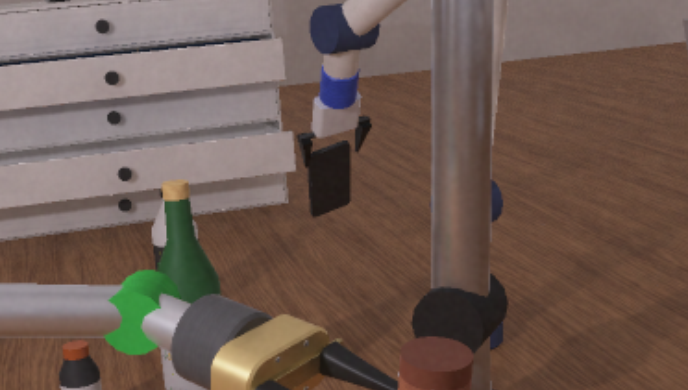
**Checking: how far is the spot at (422, 387) from my camera right now?
[A] 5.24 m
[B] 1.39 m
[C] 2.70 m
[D] 0.72 m**
[D] 0.72 m

**Find the distance between the phone at (330, 178) and the camera.
[A] 0.60 m
[B] 1.70 m
[C] 2.85 m
[D] 1.01 m**
[B] 1.70 m

**What's the depth to the spot at (407, 217)?
[A] 4.20 m
[B] 2.18 m**
[B] 2.18 m

**Find the distance between the spot at (478, 93) and the spot at (150, 376).
[A] 0.20 m
[B] 0.35 m
[C] 0.11 m
[D] 0.63 m**
[D] 0.63 m

